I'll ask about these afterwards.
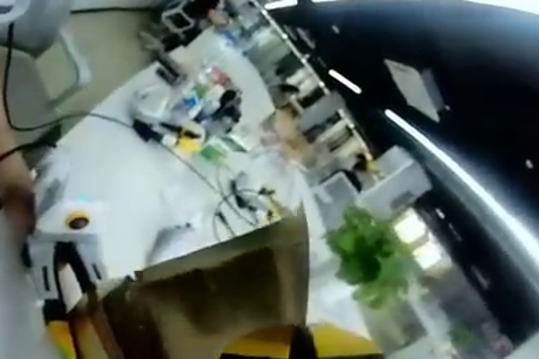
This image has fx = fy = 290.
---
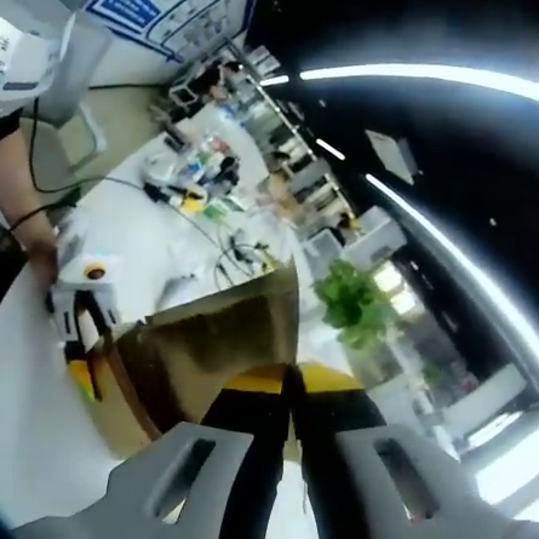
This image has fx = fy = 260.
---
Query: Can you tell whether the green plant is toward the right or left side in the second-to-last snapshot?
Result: Right
